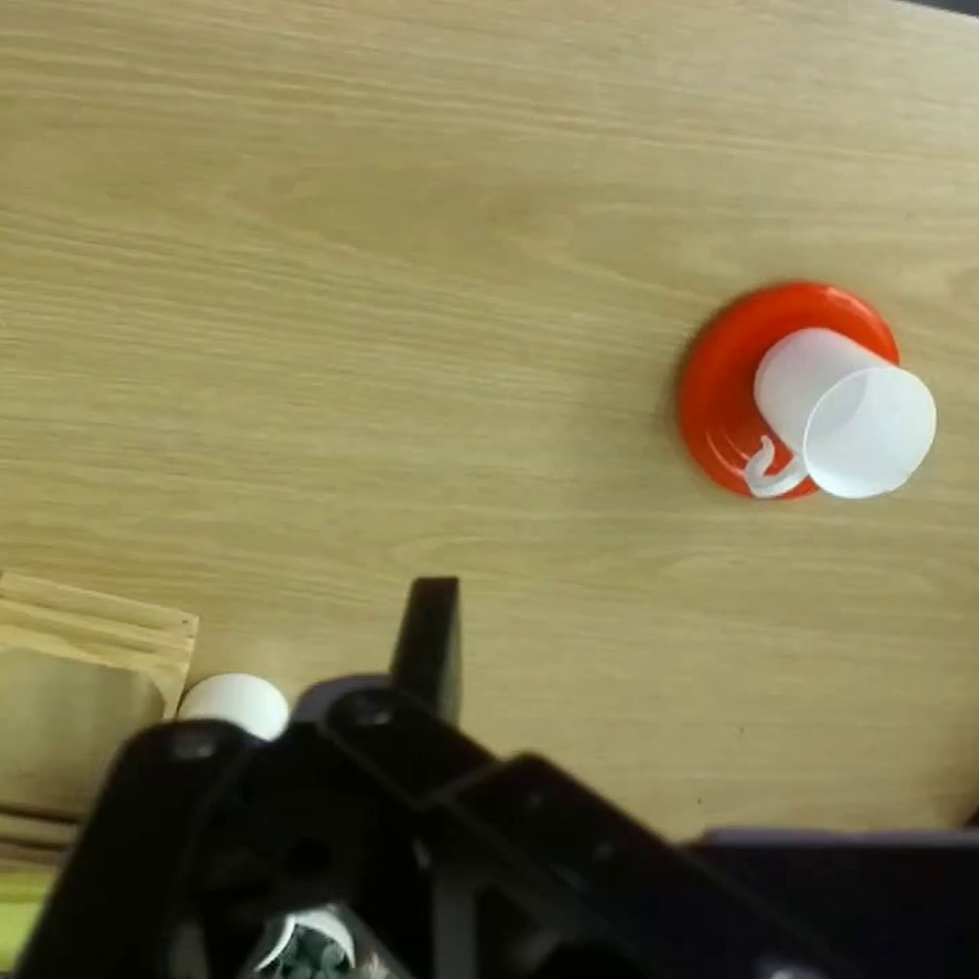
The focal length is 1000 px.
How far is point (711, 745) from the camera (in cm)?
73.2
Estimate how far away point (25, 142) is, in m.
0.48
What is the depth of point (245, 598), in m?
0.61
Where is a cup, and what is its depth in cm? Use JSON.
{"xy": [845, 405], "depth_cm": 52.3}
